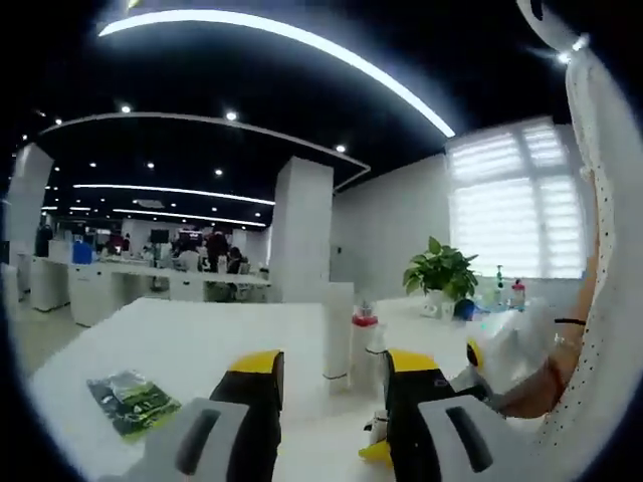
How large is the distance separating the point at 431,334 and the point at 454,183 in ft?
7.265

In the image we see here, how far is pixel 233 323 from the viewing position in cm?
61.9

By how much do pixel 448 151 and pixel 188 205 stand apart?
213.25 inches

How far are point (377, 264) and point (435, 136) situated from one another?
194.1cm

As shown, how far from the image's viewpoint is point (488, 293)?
88.7 centimetres

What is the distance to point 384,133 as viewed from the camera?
222.3 centimetres

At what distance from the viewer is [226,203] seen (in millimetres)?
4576

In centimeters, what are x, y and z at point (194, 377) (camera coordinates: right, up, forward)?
(-23.4, -21.2, 26.3)

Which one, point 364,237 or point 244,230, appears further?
point 244,230

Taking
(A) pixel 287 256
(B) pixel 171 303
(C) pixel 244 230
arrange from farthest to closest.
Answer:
(C) pixel 244 230 > (A) pixel 287 256 > (B) pixel 171 303

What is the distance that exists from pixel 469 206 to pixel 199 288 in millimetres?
3088

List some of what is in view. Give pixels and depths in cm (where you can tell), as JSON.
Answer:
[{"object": "potted plant", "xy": [442, 279], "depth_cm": 88.2}, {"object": "green packet", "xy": [131, 400]}, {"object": "tube", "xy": [339, 336], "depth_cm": 30.2}]

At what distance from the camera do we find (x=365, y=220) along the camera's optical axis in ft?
10.800

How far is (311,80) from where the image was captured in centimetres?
152.6

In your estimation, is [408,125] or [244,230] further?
[244,230]

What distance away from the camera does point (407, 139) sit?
2.273 m

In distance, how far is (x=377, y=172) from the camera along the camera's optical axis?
3.083 m

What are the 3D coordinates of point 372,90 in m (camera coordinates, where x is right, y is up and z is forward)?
(0.408, 1.601, 1.612)
